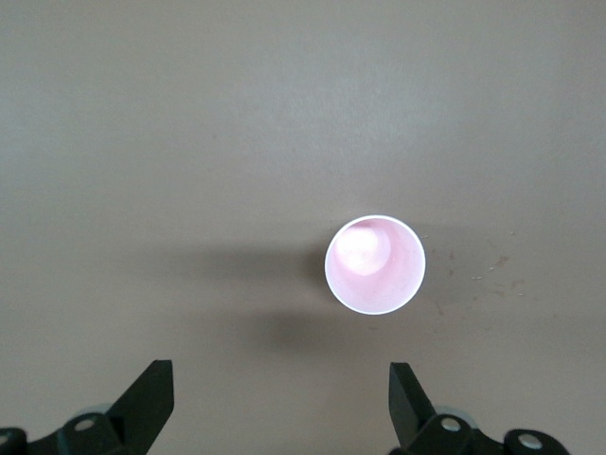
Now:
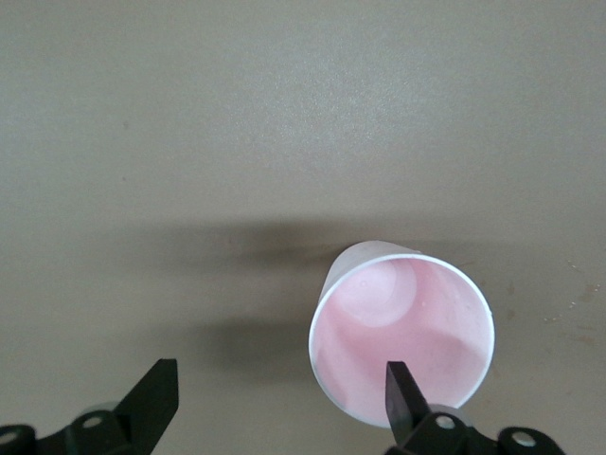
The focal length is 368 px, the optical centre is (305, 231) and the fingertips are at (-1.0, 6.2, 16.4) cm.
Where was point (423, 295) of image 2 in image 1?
[393, 253]
